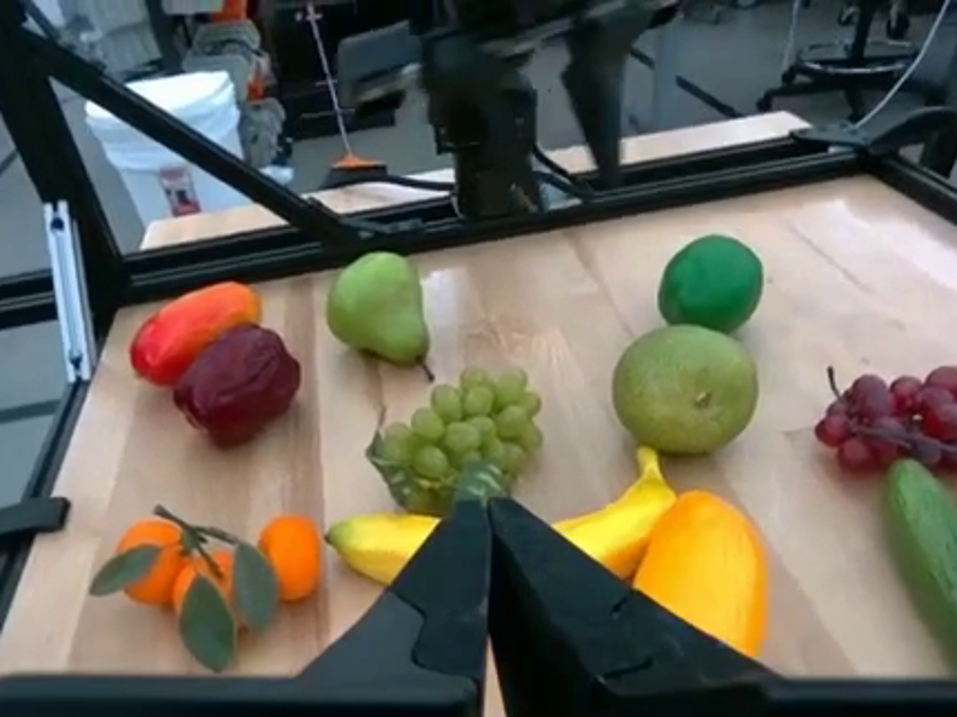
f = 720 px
To tow the green round fruit seen at (711, 280) over to the banana seen at (376, 540), which way should the robot drag it, left or right?
Answer: left
If a push sent the green round fruit seen at (711, 280) sliding away from the banana seen at (376, 540), which direction would it head from the camera's viewpoint, right or left?
Answer: right
